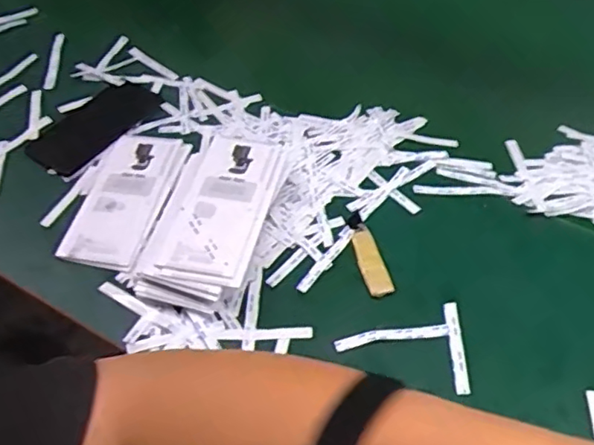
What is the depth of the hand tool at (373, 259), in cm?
59.4
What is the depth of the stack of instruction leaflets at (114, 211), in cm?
62.8
